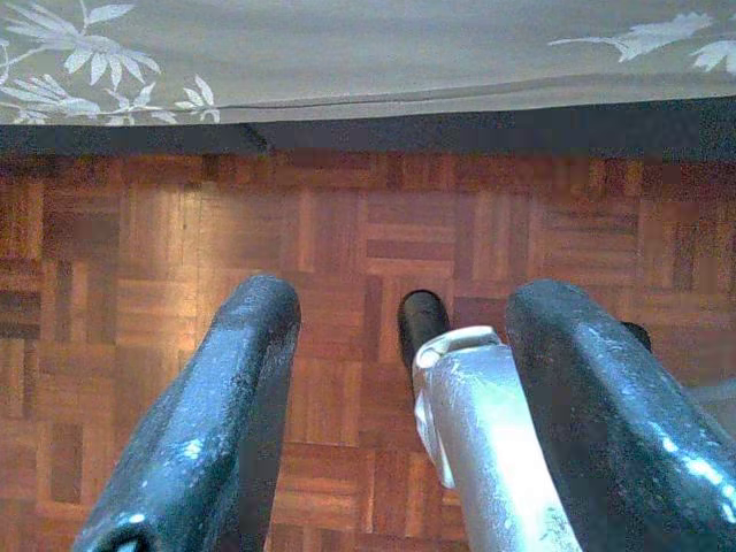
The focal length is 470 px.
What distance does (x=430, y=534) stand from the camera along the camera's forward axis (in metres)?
0.683

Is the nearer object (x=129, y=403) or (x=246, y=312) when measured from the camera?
(x=246, y=312)

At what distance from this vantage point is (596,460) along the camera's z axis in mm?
67

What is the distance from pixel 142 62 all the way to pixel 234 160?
31.5 centimetres

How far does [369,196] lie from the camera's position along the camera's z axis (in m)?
0.681

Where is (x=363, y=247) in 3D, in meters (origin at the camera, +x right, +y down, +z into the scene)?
(-0.008, -0.043, 0.686)

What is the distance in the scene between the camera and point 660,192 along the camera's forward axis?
0.653 m

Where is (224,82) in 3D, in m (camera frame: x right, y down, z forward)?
(-0.123, -0.165, 0.392)

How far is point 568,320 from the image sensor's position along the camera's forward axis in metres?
0.079

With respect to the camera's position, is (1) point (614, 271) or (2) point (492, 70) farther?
(1) point (614, 271)

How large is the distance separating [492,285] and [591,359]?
2.039ft

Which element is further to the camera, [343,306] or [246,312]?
[343,306]

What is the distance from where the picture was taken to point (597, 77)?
1.183 ft

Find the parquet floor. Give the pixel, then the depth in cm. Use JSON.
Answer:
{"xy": [345, 242], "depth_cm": 68.7}

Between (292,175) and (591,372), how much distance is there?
655mm

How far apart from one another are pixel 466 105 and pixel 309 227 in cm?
34.4

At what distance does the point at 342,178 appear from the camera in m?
0.682

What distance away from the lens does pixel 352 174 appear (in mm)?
680
